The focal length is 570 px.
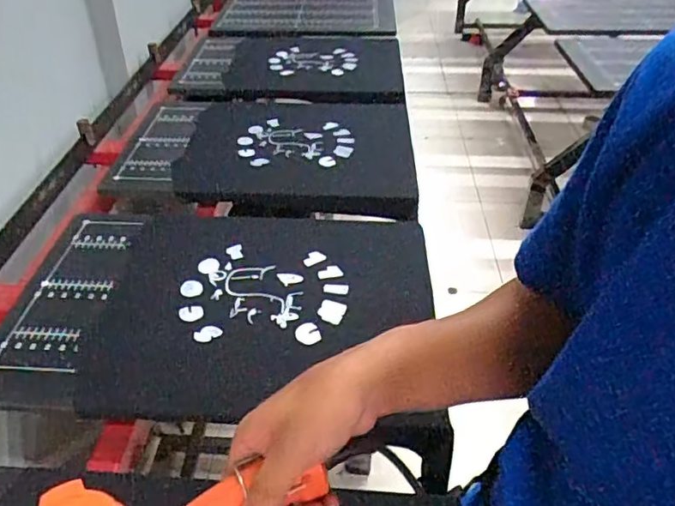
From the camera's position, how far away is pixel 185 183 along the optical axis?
114.0cm

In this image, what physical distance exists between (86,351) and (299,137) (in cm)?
68.2

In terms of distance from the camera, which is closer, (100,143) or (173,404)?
(173,404)

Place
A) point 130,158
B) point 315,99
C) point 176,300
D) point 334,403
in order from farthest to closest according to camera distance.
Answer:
point 315,99, point 130,158, point 176,300, point 334,403

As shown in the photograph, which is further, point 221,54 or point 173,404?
point 221,54

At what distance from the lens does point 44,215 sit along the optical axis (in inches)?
41.47

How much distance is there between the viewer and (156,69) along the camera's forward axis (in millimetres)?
1405

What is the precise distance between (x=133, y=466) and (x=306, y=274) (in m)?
0.36

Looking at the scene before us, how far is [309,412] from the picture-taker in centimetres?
35.8

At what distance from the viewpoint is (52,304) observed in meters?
0.80

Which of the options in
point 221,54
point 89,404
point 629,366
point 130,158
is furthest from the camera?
point 221,54

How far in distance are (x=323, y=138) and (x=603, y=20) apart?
1761 millimetres

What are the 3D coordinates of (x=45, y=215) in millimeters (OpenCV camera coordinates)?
(-559, -71, 1054)

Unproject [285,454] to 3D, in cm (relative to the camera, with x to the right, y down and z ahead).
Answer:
(-3.2, 12.3, 34.6)

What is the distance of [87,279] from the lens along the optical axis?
2.821 ft

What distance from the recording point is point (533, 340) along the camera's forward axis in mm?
437

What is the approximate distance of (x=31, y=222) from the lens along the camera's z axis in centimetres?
104.1

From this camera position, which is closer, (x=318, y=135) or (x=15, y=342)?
(x=15, y=342)

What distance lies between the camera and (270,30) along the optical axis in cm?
180.6

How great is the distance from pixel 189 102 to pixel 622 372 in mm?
1241

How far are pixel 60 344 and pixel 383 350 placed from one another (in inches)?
21.00

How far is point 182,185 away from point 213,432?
57.5 centimetres

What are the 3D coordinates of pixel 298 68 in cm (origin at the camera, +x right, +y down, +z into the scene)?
(-11.2, -52.3, 160.2)
